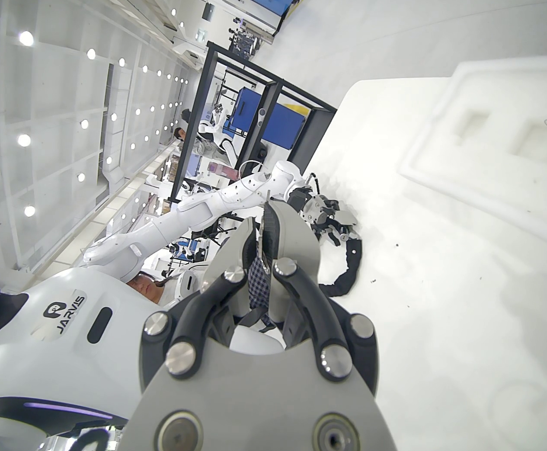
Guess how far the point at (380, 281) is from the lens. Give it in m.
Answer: Approximately 0.40 m.
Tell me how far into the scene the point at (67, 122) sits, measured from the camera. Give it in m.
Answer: I'd say 3.24 m.
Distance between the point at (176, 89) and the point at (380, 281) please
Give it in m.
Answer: Somewhere around 7.21 m.
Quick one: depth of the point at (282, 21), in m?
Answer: 4.11 m or so.
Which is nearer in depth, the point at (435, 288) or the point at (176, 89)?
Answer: Pretty sure it's the point at (435, 288).
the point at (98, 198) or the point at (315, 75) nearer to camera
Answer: Should be the point at (315, 75).
